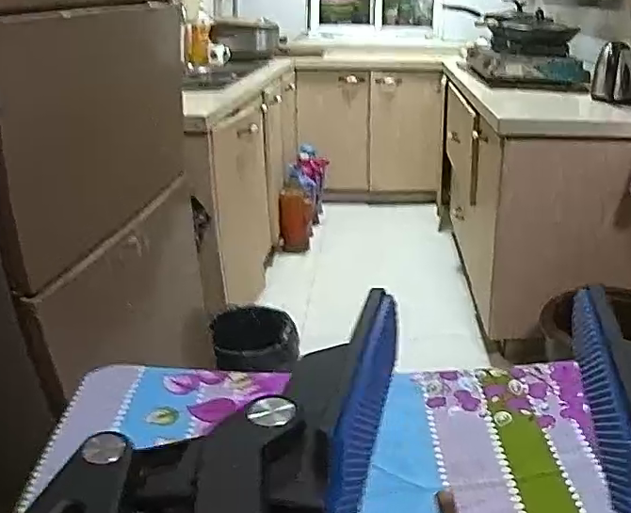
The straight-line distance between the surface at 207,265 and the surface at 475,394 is 1.28 m.
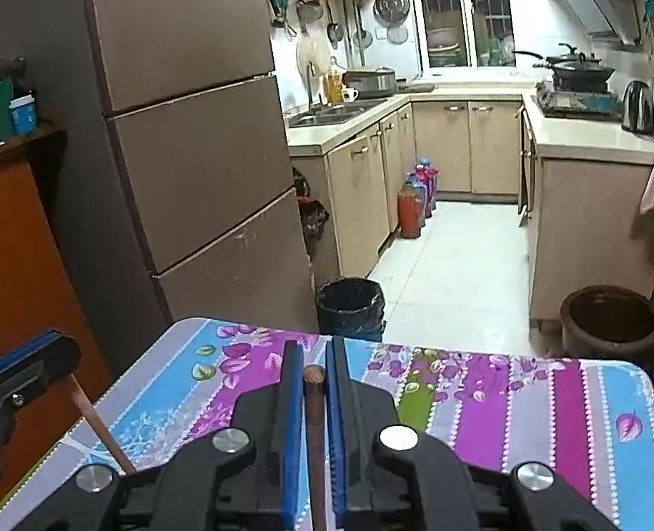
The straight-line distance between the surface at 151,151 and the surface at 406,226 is 2.02 m.
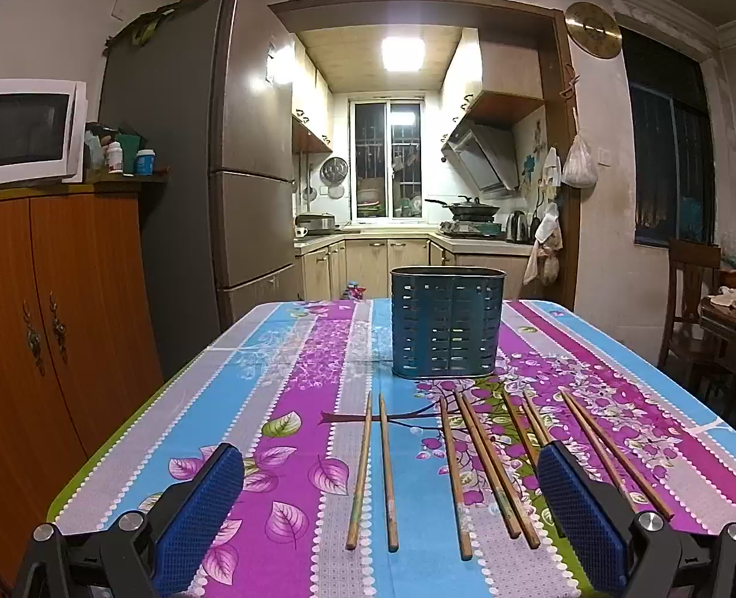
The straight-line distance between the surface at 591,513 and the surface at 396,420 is 0.32 m.
